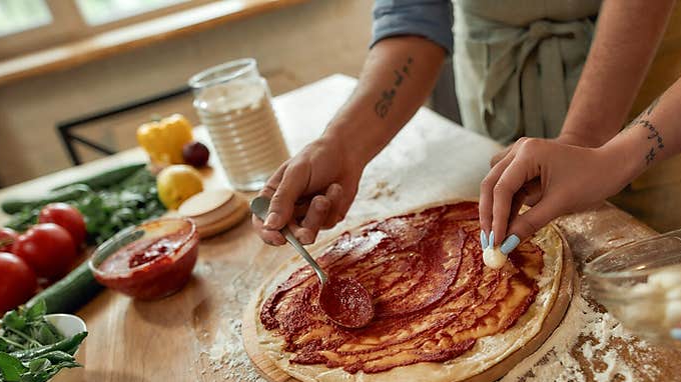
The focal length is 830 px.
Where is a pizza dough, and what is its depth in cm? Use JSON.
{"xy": [414, 310], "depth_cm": 78.7}
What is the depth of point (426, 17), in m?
1.034
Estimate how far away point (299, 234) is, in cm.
87.6
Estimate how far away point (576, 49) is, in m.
1.004
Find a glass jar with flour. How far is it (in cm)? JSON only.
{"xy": [240, 122], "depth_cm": 112.0}
